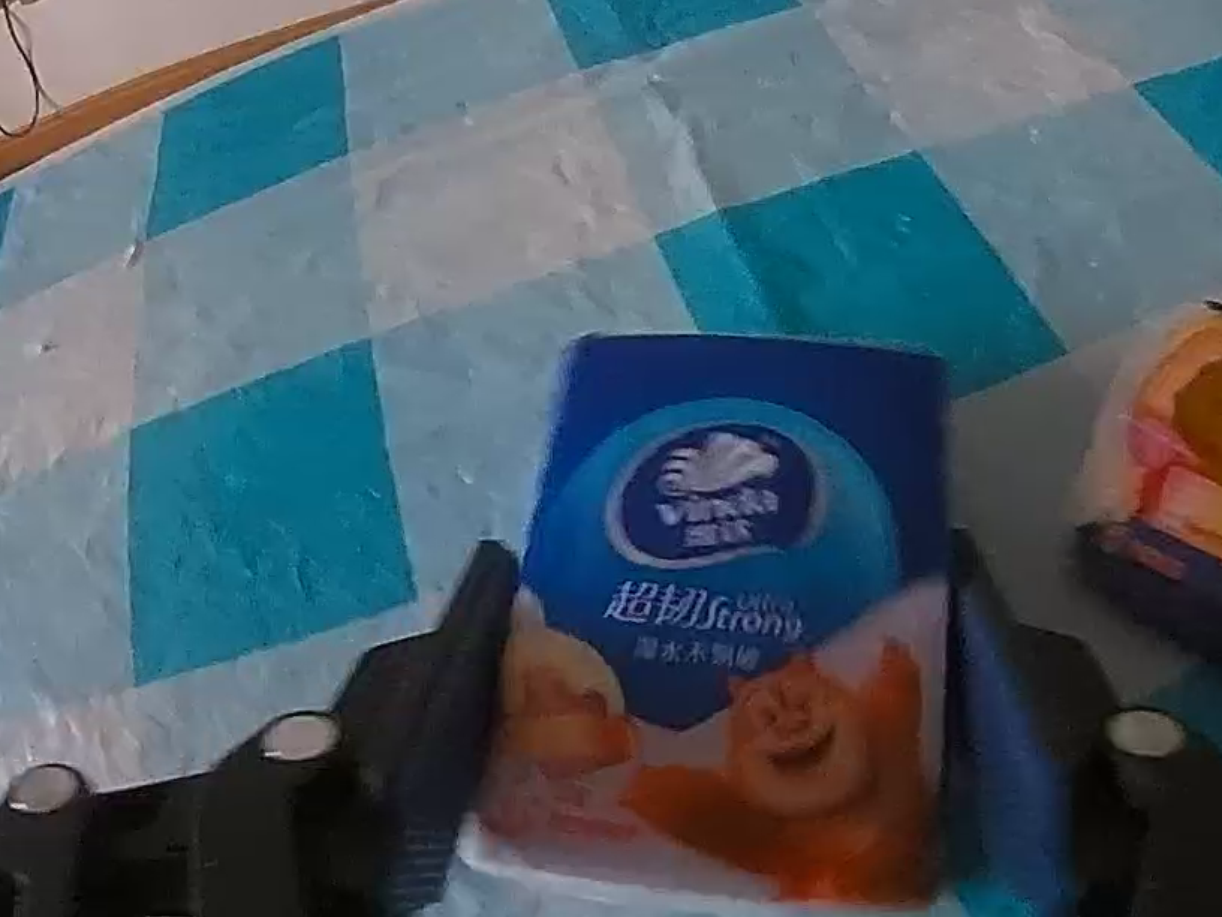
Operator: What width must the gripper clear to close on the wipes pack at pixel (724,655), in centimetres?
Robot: About 5 cm.
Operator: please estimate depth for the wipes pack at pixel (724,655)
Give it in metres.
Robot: Close to 0.10 m.
